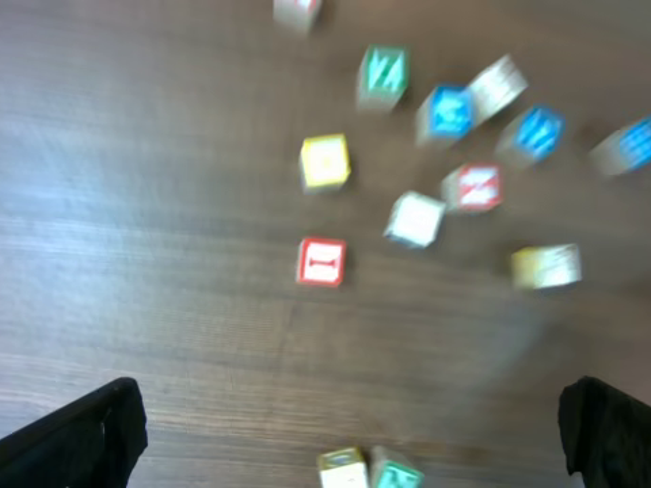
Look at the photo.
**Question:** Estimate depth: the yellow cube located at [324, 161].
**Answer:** It's about 31.0 centimeters away.

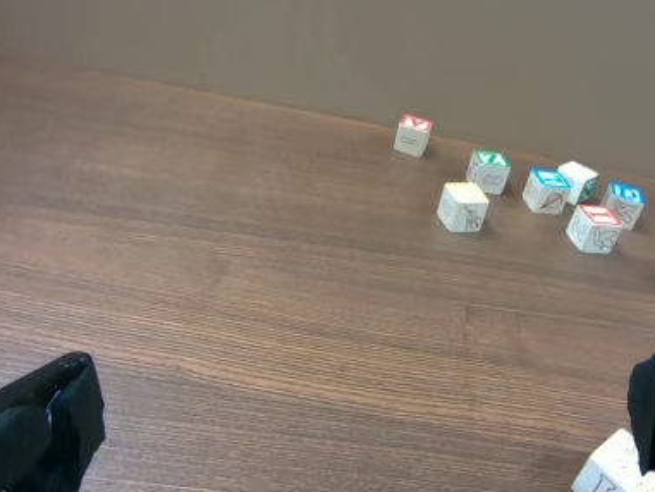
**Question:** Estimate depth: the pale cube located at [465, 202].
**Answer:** It's about 45.3 centimeters away.

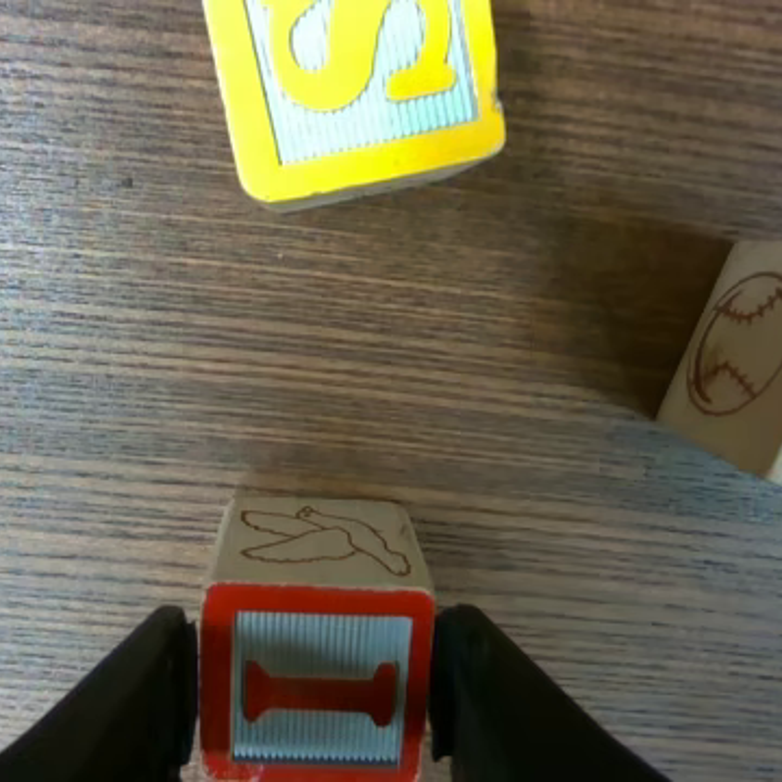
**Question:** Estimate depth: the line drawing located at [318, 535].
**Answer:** It's about 10.3 centimeters away.

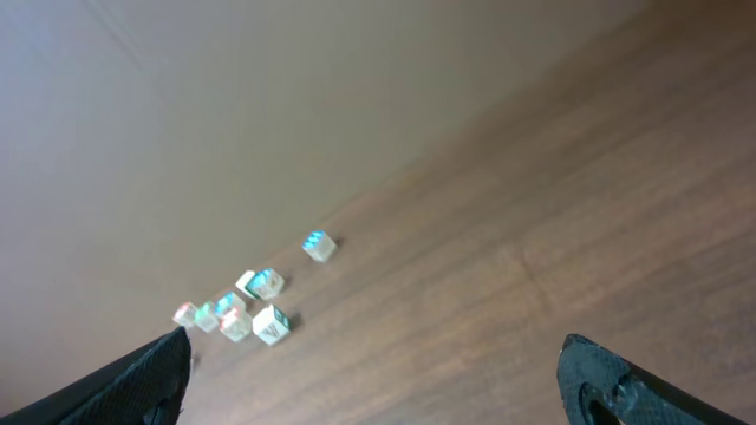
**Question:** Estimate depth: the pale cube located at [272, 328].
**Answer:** It's about 44.6 centimeters away.

